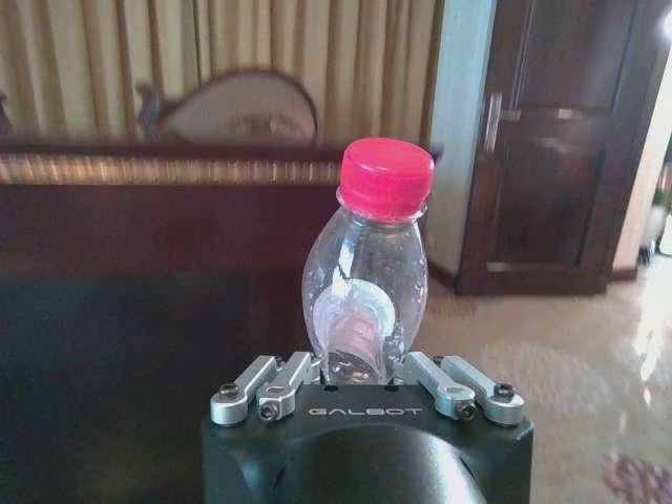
Question: Is point (280, 204) set back farther from the camera than point (234, 85)?
Answer: nope

Question: Estimate, in the real 3D scene, the distance from point (558, 282) to point (280, 204).
Answer: roughly 7.1 feet

Question: How far into the scene is point (646, 407), counting from the camera?
Answer: roughly 4.4 feet

Question: Give the 3D distance separating point (234, 85) and point (648, 201).
Answer: roughly 7.7 feet

